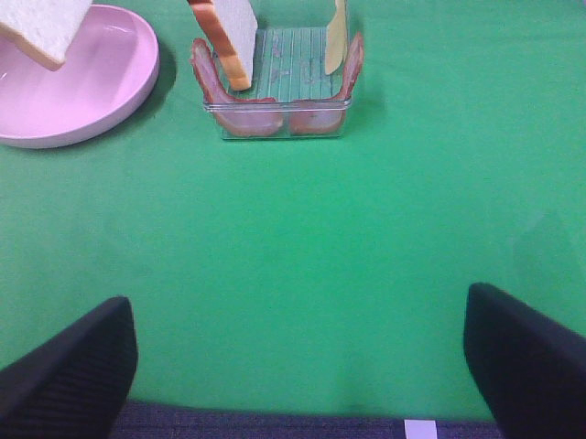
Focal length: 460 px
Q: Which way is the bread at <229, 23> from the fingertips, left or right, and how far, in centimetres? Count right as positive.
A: -5.2
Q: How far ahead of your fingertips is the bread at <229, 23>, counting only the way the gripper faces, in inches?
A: 14.3
